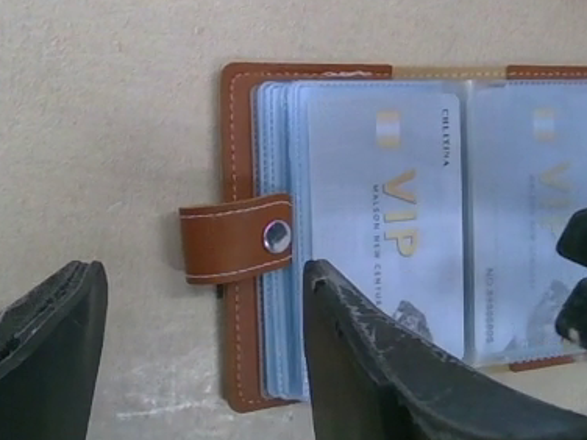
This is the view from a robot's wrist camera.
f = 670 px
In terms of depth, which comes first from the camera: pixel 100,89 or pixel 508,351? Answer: Pixel 100,89
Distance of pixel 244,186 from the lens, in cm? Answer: 19.8 cm
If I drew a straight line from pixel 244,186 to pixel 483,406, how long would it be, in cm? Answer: 13.1 cm
